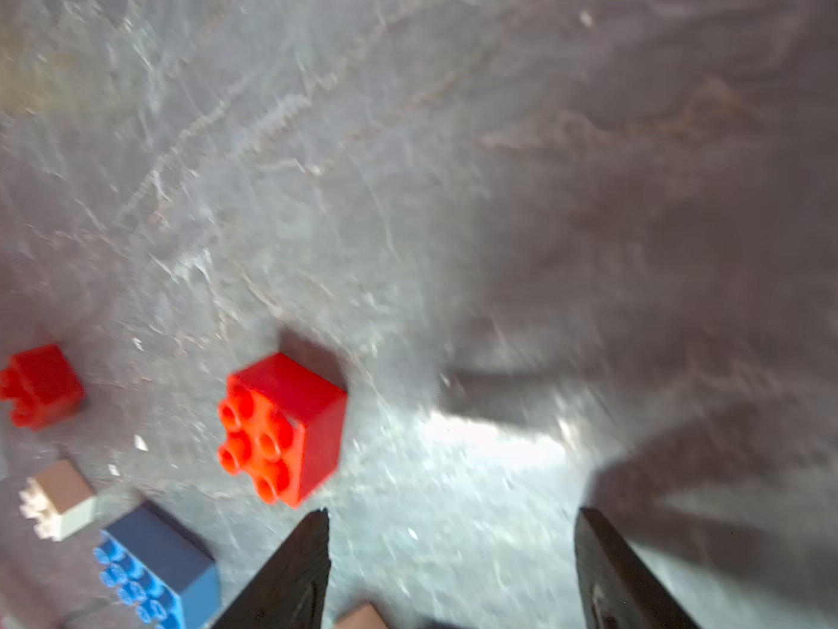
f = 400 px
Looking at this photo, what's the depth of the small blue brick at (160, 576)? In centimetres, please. Approximately 19.4 cm
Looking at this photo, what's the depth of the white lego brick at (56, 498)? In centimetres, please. Approximately 24.6 cm
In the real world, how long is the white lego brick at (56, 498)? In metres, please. Approximately 0.041 m
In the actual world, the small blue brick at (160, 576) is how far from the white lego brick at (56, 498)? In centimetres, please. Approximately 11.4 cm
